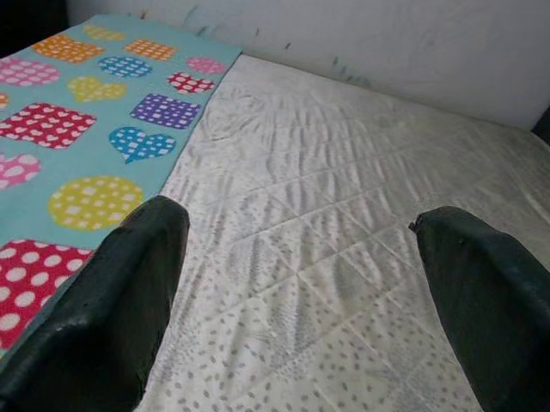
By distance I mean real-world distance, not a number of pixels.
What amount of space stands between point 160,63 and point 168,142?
0.41m

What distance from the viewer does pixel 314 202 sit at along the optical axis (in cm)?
68.6

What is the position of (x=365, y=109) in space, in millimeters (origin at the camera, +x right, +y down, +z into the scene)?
(290, -307, 1145)

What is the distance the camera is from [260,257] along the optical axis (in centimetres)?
54.2

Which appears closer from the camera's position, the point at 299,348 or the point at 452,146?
the point at 299,348

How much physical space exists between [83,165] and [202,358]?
0.41 m

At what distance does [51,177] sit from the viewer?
567 millimetres

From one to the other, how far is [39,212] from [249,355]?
0.36 meters

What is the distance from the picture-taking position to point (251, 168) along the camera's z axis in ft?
2.37

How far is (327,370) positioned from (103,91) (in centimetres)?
76.1

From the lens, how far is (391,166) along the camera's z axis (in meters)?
0.88

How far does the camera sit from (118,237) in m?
0.07

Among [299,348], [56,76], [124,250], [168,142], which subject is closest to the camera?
[124,250]

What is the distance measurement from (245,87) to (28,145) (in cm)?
59.8

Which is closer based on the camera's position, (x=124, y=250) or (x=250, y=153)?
(x=124, y=250)

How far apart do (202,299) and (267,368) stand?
0.12 meters

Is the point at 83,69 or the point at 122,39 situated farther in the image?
the point at 122,39

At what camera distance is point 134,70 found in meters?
0.93

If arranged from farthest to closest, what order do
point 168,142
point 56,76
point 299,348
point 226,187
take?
point 56,76 > point 168,142 > point 226,187 > point 299,348

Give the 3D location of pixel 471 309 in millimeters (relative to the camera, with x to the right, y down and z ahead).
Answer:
(43, 23, 77)

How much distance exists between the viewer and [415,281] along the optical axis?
1.915 feet

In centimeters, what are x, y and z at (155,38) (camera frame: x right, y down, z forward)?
(-39.3, -53.5, 112.9)

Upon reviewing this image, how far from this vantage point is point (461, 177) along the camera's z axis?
944 millimetres
